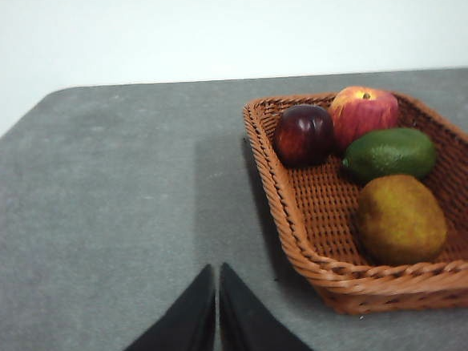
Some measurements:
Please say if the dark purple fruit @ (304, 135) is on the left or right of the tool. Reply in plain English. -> For alignment with the dark purple fruit @ (304, 135), the direction of travel is right.
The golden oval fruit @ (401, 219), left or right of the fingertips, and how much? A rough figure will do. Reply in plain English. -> Taken left-right from the claw, the golden oval fruit @ (401, 219) is located 12 cm to the right.
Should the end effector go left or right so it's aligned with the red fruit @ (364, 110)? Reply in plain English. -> The red fruit @ (364, 110) lies to the gripper's right.
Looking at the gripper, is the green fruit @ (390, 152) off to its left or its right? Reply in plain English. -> To reach the green fruit @ (390, 152), the hand has to go right.
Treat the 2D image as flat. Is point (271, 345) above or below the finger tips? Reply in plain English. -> Point (271, 345) appears below the finger tips in the 2D image.
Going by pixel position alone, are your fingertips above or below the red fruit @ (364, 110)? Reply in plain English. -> The fingertips appear below the red fruit @ (364, 110) in the image.
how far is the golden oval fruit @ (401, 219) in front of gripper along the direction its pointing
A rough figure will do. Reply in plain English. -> Looking down the gripper's axis, the fingertips are behind the golden oval fruit @ (401, 219) by 12 cm.
